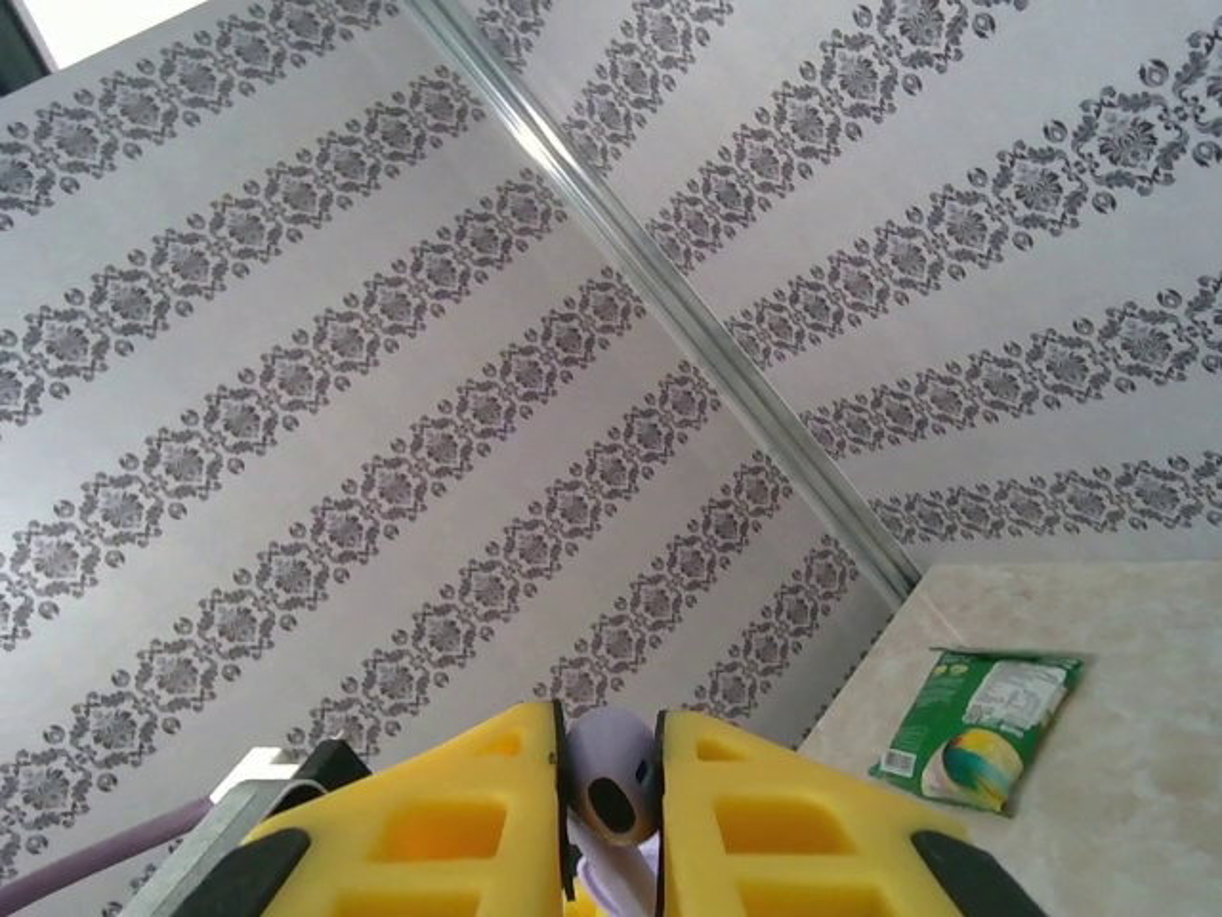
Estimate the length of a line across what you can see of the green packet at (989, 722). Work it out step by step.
Actual size: about 11.2 cm
Endpoints: (922, 688), (1038, 747)
Size in the image = sqrt((1038 - 922)^2 + (747 - 688)^2) = 130 px
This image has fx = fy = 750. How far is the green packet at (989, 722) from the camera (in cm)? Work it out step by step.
Distance = focal length * actual size / size in the image = 750 * 11.2 / 130 = 64.6 cm
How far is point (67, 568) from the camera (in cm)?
60.9
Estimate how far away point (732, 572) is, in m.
0.841
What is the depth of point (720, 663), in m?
0.821
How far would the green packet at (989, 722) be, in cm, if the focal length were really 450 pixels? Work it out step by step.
Distance = focal length * actual size / size in the image = 450 * 11.2 / 130 = 38.8 cm
